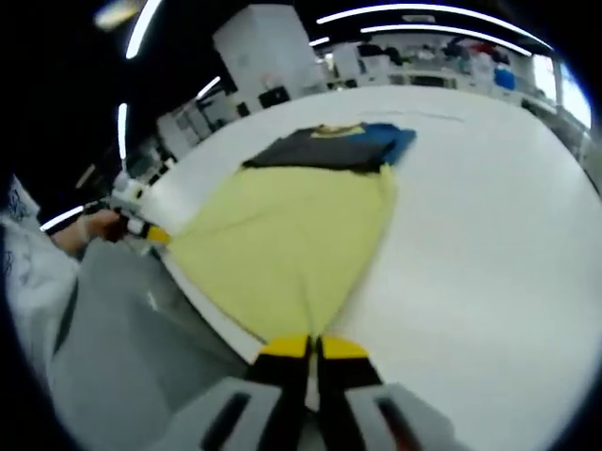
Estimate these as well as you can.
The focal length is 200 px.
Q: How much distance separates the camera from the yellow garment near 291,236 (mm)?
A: 212 millimeters
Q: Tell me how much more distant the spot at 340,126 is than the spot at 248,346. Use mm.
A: 267 millimeters
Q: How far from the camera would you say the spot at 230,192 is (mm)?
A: 356 millimeters
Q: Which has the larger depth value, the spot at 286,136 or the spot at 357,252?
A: The spot at 286,136
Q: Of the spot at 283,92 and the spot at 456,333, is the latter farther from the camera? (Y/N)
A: N
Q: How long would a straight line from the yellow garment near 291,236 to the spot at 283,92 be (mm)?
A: 2888 millimeters
